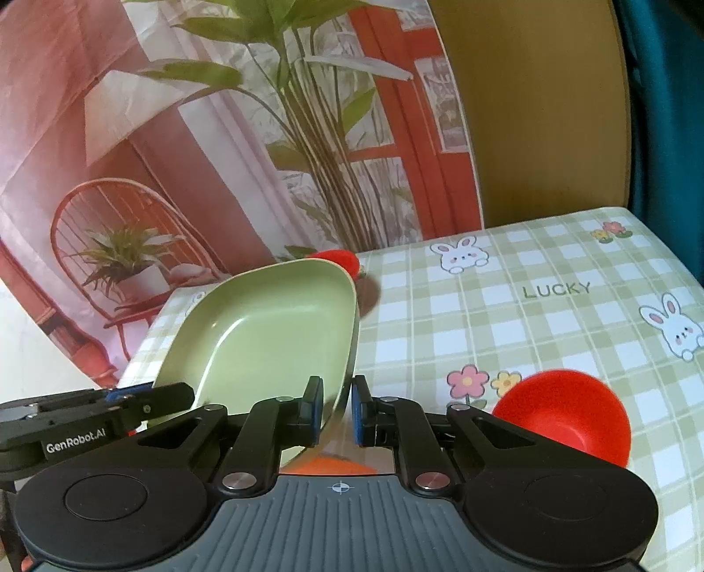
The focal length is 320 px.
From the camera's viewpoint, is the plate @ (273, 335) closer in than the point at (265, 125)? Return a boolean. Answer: true
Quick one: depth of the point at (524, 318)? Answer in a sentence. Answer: The point at (524, 318) appears at a camera distance of 336 millimetres.
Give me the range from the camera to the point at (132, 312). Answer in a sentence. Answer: The range from the camera to the point at (132, 312) is 770 millimetres.
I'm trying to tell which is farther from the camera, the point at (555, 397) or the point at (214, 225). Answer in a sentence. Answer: Of the two, the point at (555, 397) and the point at (214, 225), the farther is the point at (214, 225).
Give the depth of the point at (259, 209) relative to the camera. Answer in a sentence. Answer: The point at (259, 209) is at a depth of 562 millimetres.
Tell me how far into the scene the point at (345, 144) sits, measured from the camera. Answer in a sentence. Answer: The point at (345, 144) is at a depth of 459 millimetres.
